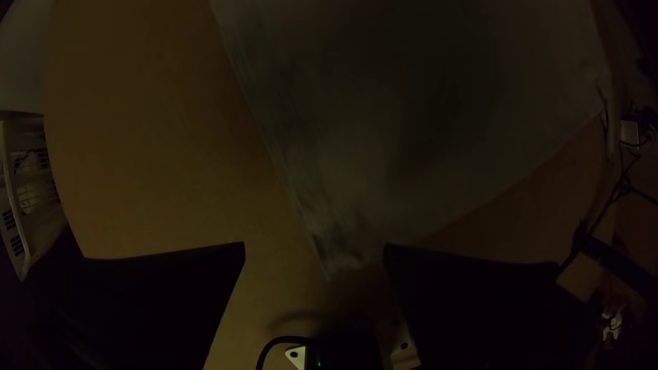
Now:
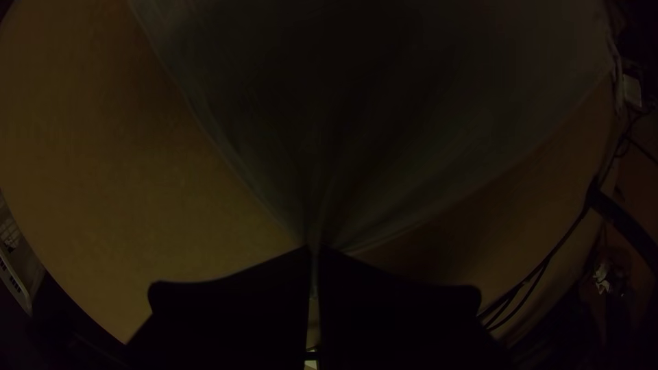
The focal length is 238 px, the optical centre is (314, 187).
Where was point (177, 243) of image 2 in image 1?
[221, 221]
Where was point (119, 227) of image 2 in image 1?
[175, 202]
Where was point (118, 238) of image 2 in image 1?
[170, 210]
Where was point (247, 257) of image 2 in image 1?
[271, 240]
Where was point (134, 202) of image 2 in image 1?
[197, 184]
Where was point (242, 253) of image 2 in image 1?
[269, 236]
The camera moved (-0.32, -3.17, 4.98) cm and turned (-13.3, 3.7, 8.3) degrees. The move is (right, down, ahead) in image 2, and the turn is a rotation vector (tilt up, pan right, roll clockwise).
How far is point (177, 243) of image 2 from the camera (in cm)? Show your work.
Same point in image 1: (221, 221)
Lens distortion: too large to triangulate
Estimated depth ≈ 10.7 cm
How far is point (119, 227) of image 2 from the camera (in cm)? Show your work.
Same point in image 1: (175, 202)
Lens distortion: too large to triangulate
Estimated depth ≈ 10.0 cm
